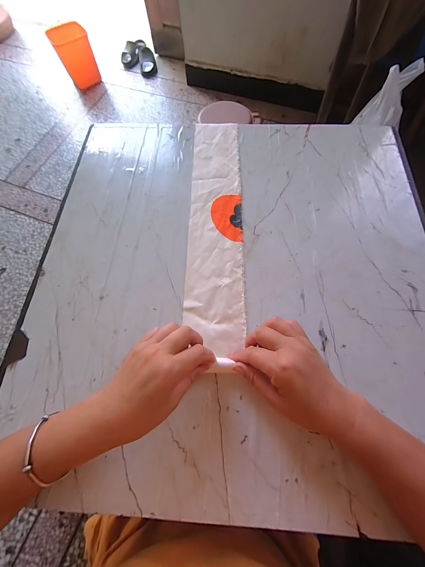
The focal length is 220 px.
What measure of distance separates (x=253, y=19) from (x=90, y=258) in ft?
5.44

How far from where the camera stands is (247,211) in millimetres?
368

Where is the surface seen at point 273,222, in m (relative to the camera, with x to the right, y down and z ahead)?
(0.101, -0.100, 0.361)

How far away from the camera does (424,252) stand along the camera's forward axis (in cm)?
33.0

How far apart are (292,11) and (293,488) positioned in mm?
1810

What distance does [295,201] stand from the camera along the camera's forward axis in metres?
0.38

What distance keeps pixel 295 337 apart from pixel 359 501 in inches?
7.34

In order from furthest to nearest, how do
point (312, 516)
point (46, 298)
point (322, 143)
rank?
point (322, 143) > point (46, 298) > point (312, 516)

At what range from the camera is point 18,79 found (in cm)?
167.1

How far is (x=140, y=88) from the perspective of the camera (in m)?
1.55

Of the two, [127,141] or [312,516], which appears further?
[127,141]

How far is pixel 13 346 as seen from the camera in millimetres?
300

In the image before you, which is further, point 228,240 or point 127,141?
point 127,141

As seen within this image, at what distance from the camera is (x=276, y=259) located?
1.113 ft

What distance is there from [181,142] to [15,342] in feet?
1.43

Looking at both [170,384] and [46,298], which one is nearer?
[170,384]

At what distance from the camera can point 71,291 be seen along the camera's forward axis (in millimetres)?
326

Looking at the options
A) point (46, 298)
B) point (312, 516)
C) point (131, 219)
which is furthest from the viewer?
point (131, 219)

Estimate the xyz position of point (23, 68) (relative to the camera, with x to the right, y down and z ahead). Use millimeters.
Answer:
(-1474, -1673, 1710)

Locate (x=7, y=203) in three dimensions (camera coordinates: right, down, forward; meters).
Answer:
(-1.096, -0.427, 1.174)

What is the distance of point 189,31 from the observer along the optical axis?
129.6 centimetres

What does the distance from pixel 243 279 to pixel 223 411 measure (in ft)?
0.58

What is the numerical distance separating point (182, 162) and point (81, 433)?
1.406 feet
